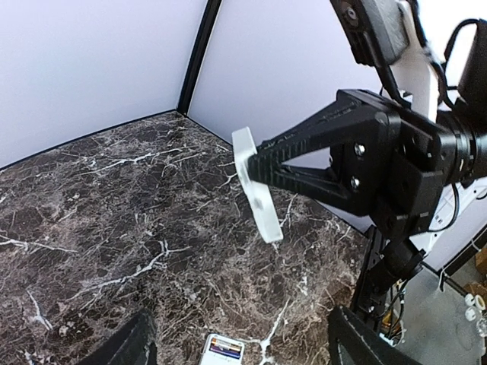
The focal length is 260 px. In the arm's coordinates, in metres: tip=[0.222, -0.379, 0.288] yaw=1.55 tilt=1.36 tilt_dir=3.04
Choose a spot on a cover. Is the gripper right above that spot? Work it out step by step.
Cover: at (256, 186)
Spot straight below the gripper: below the picture
Offset right in the picture: about 0.005 m
Offset up in the picture: about 0.076 m
Picture right, in the arm's axes = (cos(yaw), sin(yaw)) = (cos(1.55), sin(1.55)) = (0.021, 1.000)
Picture up, in the arm's axes = (-sin(yaw), cos(yaw)) = (-1.000, 0.021)
Move = offset right * picture right + offset up * picture up = 0.005 * (0.021, 1.000) + 0.076 * (-1.000, 0.021) = (-0.076, 0.007) m
New position = tip + move = (0.222, -0.379) + (-0.076, 0.007) = (0.146, -0.372) m
Distance to move = sqrt((-0.076)^2 + 0.007^2) = 0.076 m
Lined up (within 0.02 m)? 0.076 >= 0.02, so no
